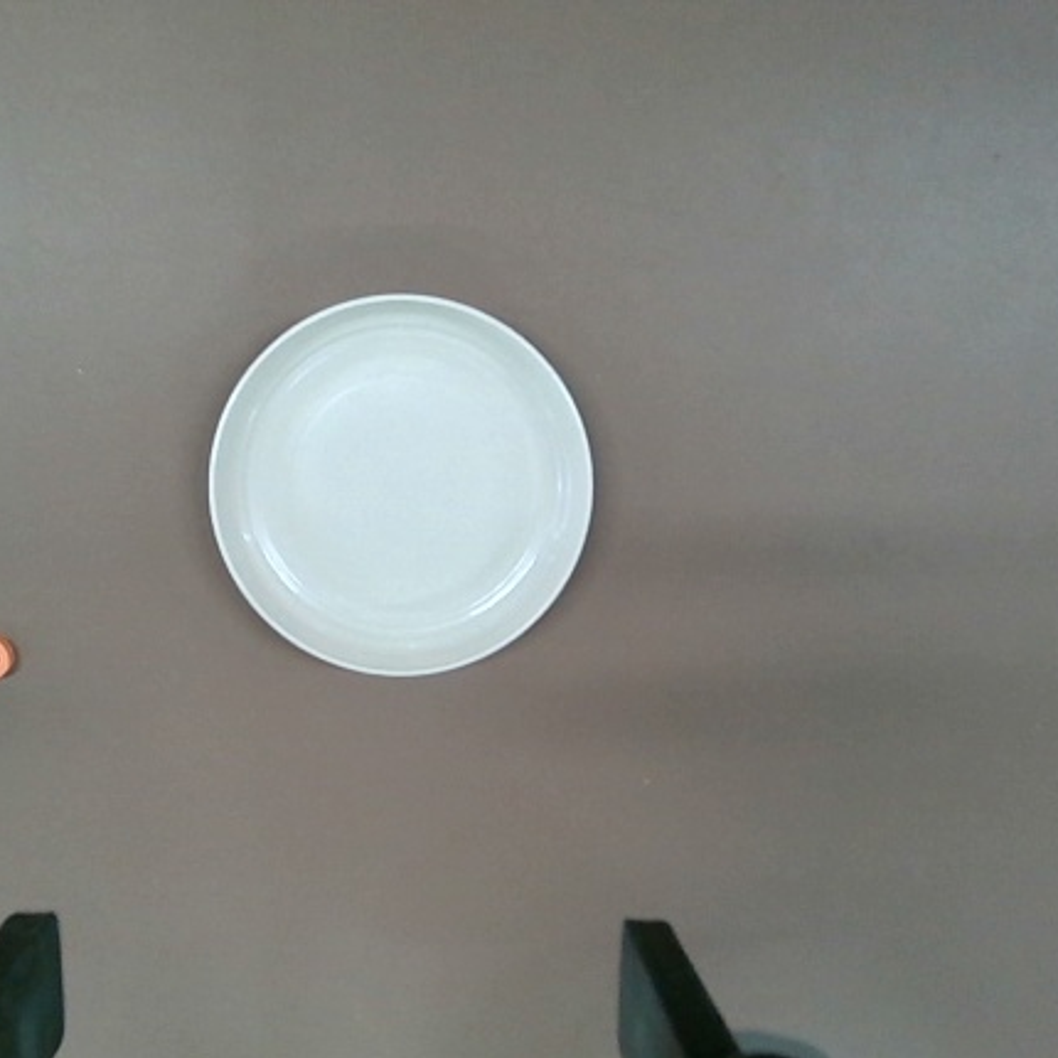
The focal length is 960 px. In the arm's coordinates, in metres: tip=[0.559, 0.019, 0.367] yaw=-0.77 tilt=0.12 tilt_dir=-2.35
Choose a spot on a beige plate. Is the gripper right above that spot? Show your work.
Beige plate: pixel (402, 485)
Spot straight below the gripper: (386, 548)
Gap right in the picture ~ 0.008 m
Gap up in the picture ~ 0.035 m
Picture right, in the arm's axes = (cos(yaw), sin(yaw)) = (cos(-0.77), sin(-0.77)) = (0.718, -0.696)
Picture up, in the arm's axes = (-sin(yaw), cos(yaw)) = (0.696, 0.718)
Move = gap right * picture right + gap up * picture up = 0.008 * (0.718, -0.696) + 0.035 * (0.696, 0.718) = (0.030, 0.020) m
Target = tip + move = (0.559, 0.019) + (0.030, 0.020) = (0.589, 0.039) m
Length of the move = sqrt(0.030**2 + 0.020**2) = 0.036 m
Lined up (within 0.02 m)? 0.036 >= 0.02, so no
